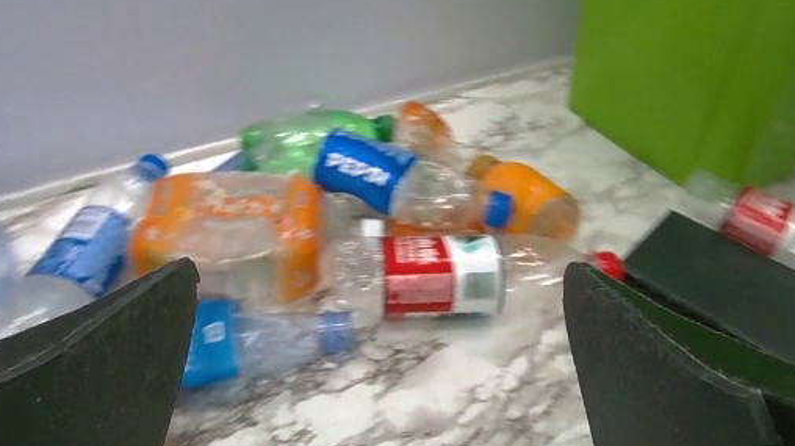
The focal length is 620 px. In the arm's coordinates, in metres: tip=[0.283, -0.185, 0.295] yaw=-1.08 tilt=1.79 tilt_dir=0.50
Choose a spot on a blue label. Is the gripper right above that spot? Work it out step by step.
Blue label: pixel (365, 168)
Where the gripper would land: below the image
Gap right in the image ≈ -0.025 m
Gap up in the image ≈ 0.317 m
Image right, in the arm's axes = (cos(yaw), sin(yaw)) = (cos(-1.08), sin(-1.08)) = (0.471, -0.882)
Image up, in the arm's axes = (-sin(yaw), cos(yaw)) = (0.882, 0.471)
Move = gap right · image right + gap up · image up = -0.025 · (0.471, -0.882) + 0.317 · (0.882, 0.471) = (0.268, 0.171) m
New position = tip + move = (0.283, -0.185) + (0.268, 0.171) = (0.551, -0.014) m
Distance to move = √(0.268² + 0.171²) = 0.318 m
Lined up (within 0.02 m)? 0.318 ≥ 0.02, so no
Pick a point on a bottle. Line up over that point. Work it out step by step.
Bottle: pixel (233, 343)
Where the gripper would land: below the image
Gap right in the image ≈ -0.107 m
Gap up in the image ≈ 0.164 m
Image right, in the arm's axes = (cos(yaw), sin(yaw)) = (cos(-1.08), sin(-1.08)) = (0.471, -0.882)
Image up, in the arm's axes = (-sin(yaw), cos(yaw)) = (0.882, 0.471)
Move = gap right · image right + gap up · image up = -0.107 · (0.471, -0.882) + 0.164 · (0.882, 0.471) = (0.094, 0.172) m
New position = tip + move = (0.283, -0.185) + (0.094, 0.172) = (0.377, -0.013) m
Distance to move = √(0.094² + 0.172²) = 0.196 m
Lined up before the move (within 0.02 m)? 0.196 ≥ 0.02, so no
